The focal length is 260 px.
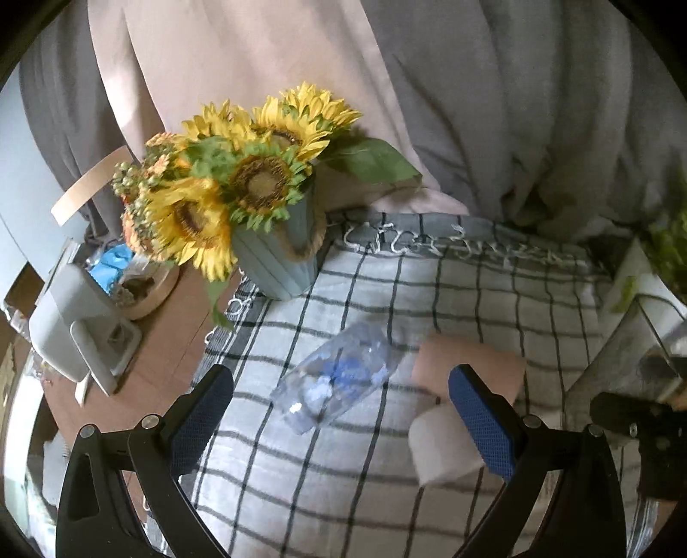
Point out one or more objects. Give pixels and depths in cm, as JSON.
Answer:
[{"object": "checked cloth", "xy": [472, 301], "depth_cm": 32.8}]

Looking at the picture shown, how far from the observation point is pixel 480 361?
0.21 m

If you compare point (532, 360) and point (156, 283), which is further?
point (156, 283)

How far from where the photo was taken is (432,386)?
0.23 m

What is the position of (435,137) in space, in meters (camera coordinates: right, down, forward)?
(0.145, -0.235, 0.337)

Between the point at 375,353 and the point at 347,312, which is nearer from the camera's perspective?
the point at 375,353

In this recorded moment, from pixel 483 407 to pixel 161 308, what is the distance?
1.687 feet

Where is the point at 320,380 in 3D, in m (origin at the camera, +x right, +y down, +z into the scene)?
(-0.018, 0.079, 0.223)

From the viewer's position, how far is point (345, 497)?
20.1 centimetres

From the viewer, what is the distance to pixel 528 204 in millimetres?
318

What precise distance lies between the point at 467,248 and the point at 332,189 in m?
0.23

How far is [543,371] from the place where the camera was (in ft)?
0.80

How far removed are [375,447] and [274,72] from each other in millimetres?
473

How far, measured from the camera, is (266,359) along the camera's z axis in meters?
0.32

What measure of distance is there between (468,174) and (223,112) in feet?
1.13

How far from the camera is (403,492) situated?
0.20 meters

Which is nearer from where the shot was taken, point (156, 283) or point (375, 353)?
point (375, 353)

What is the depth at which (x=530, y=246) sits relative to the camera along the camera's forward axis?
0.34m
